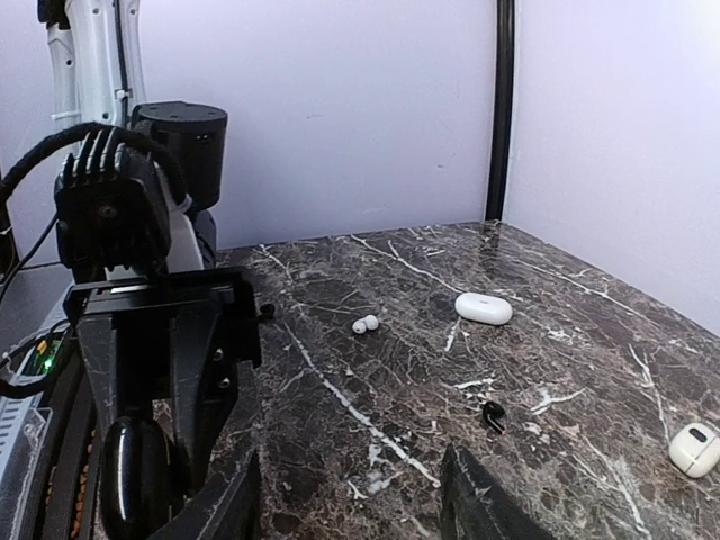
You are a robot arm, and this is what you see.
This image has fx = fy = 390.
which is deeper the spot at pixel <322, 93> or the spot at pixel <392, 374>
the spot at pixel <322, 93>
which is deeper the spot at pixel <477, 285> or the spot at pixel <171, 128>
the spot at pixel <477, 285>
which is deeper the spot at pixel <601, 59> or the spot at pixel <651, 80>
the spot at pixel <601, 59>
How far into the scene is the spot at pixel <441, 38>, counting from the camera?
around 26.2 inches
Let me check the distance from the spot at pixel <441, 38> to the spot at pixel <392, 374>.
around 26.2 inches
how far the spot at pixel <171, 128> from the spot at pixel <322, 93>
around 19.9 inches
